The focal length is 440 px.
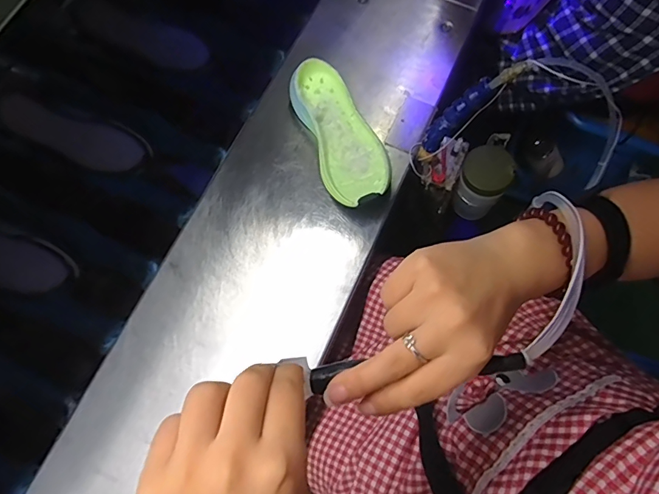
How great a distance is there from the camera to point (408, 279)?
0.801 ft

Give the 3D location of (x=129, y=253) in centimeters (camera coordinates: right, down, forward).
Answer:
(-27.9, 0.9, 65.0)

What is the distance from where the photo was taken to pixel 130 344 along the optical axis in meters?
0.554

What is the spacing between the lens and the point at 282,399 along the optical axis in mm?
206

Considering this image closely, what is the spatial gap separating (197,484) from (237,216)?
0.434 meters

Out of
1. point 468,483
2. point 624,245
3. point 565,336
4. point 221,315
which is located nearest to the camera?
point 624,245

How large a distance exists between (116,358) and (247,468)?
0.432 metres

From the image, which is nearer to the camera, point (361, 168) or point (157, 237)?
point (361, 168)

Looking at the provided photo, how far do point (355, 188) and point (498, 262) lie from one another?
325 mm

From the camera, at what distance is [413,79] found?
639 millimetres

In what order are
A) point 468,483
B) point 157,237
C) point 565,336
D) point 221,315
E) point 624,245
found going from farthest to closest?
point 157,237, point 221,315, point 565,336, point 468,483, point 624,245

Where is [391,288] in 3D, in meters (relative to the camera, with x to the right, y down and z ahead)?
(0.037, 0.024, 0.250)

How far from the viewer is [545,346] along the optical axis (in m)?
0.233

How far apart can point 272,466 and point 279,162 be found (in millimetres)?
480

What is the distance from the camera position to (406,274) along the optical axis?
0.244 meters

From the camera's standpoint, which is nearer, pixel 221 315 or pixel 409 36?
pixel 221 315

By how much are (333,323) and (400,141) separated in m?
0.268

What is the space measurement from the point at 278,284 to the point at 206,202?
0.152 m

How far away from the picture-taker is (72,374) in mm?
617

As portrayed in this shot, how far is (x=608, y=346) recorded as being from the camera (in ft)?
1.500

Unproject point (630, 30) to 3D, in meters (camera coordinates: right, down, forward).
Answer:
(0.458, -0.331, 0.620)

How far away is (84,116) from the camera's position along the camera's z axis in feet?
2.180
